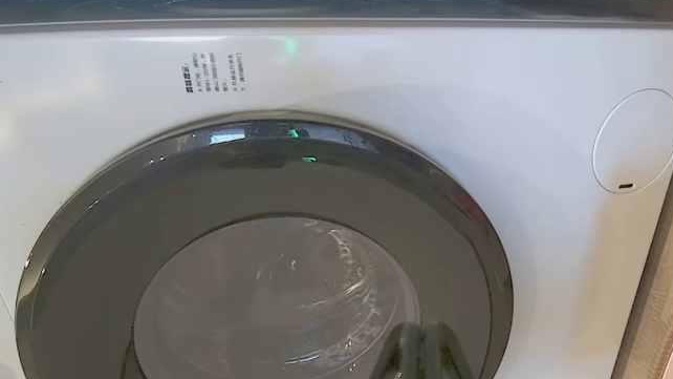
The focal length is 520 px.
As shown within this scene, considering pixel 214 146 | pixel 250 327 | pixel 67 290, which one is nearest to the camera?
pixel 214 146

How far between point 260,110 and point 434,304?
261 millimetres

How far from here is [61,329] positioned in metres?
0.484

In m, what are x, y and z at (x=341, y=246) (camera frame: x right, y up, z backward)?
(0.005, -0.058, -0.529)

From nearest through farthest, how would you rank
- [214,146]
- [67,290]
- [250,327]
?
1. [214,146]
2. [67,290]
3. [250,327]

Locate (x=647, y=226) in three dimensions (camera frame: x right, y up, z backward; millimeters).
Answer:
(364, -40, -561)

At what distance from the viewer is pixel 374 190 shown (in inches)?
18.20

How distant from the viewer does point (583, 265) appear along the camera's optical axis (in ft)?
1.862

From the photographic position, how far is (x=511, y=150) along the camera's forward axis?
49.9cm

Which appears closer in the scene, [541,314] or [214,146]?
[214,146]

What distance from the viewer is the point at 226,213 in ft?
1.541

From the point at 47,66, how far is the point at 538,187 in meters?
0.442

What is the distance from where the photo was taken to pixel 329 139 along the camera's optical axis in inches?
17.14

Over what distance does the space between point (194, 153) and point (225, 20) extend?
0.363 feet

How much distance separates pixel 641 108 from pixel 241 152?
0.397 metres

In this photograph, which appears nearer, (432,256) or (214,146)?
(214,146)

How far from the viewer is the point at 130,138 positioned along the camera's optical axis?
45.5 cm

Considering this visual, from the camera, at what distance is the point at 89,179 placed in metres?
0.459

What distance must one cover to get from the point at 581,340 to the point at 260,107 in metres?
0.486

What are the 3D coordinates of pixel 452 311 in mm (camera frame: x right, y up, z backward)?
(123, -130, -534)

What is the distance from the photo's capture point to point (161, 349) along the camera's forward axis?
547mm

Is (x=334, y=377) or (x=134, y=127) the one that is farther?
(x=334, y=377)

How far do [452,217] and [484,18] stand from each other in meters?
0.182
